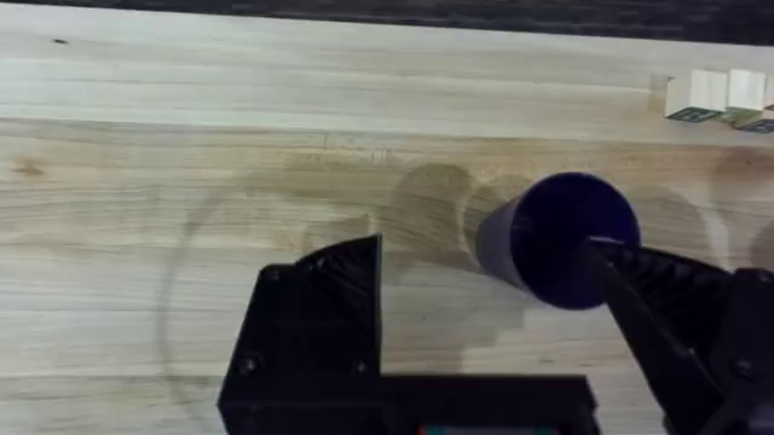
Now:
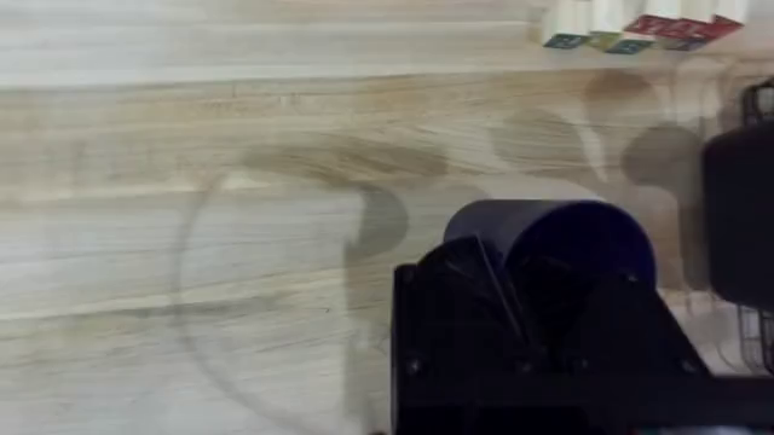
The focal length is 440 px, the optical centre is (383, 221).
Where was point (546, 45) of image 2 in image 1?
[669, 116]
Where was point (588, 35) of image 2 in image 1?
[723, 111]
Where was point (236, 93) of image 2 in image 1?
[328, 145]
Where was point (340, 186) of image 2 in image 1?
[432, 256]
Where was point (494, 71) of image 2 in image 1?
[610, 141]
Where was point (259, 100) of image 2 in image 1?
[352, 154]
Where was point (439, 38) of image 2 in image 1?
[552, 101]
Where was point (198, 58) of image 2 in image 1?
[292, 104]
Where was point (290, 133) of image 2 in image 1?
[383, 192]
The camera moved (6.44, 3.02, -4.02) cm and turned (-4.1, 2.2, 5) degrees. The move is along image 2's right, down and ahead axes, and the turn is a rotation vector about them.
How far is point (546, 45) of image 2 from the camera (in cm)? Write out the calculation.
Match in image 1: (669, 116)
Lens distortion: small
Corrected for the turn = (669, 116) rotated by (4.1, -2.2, -5) degrees = (640, 61)
Parallax in x = 640 - 546 = 94 px
Pixels from centre = 640 - 383 = 257 px
Depth = (focal length · move right - pixels from centre · move ahead) / parallax = (440 · 6.44 - 257 · (-4.02)) / 94 = (2833.6 - (-1033.14)) / 94 = 3866.74 / 94 = 41.1 cm
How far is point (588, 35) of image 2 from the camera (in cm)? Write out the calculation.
Match in image 1: (723, 111)
Lens distortion: small
Corrected for the turn = (723, 111) rotated by (4.1, -2.2, -5) degrees = (692, 52)
Parallax in x = 692 - 588 = 104 px
Pixels from centre = 692 - 383 = 309 px
Depth = (focal length · move right - pixels from centre · move ahead) / parallax = (440 · 6.44 - 309 · (-4.02)) / 104 = (2833.6 - (-1242.18)) / 104 = 4075.78 / 104 = 39.2 cm
